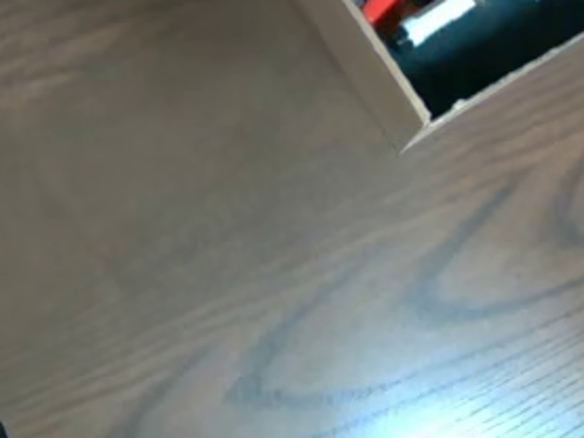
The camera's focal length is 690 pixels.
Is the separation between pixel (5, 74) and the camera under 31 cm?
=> no
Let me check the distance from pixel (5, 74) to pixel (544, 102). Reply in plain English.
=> It's about 32.6 cm.
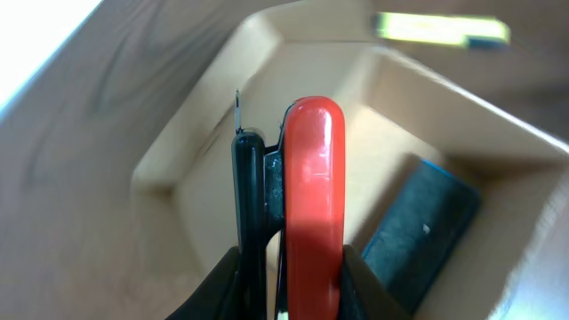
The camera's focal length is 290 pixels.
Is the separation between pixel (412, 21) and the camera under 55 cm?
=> yes
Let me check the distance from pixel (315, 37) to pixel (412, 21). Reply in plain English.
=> It's about 9.8 cm.
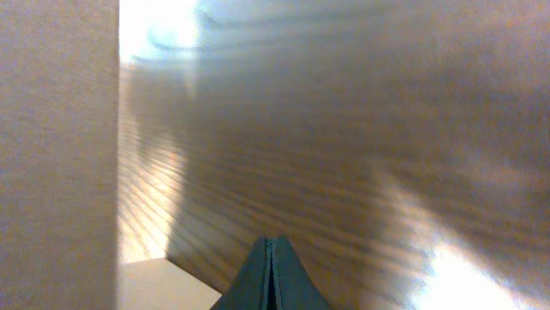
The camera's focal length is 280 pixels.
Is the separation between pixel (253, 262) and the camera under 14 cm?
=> yes
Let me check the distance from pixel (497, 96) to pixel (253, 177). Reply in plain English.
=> It's about 13.3 cm.
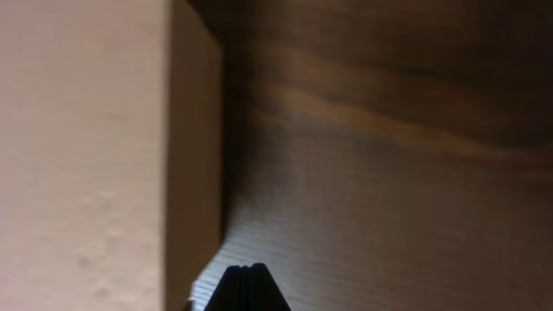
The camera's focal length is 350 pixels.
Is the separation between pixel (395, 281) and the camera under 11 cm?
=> no
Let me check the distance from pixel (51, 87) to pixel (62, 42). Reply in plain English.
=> It's about 1.8 cm.
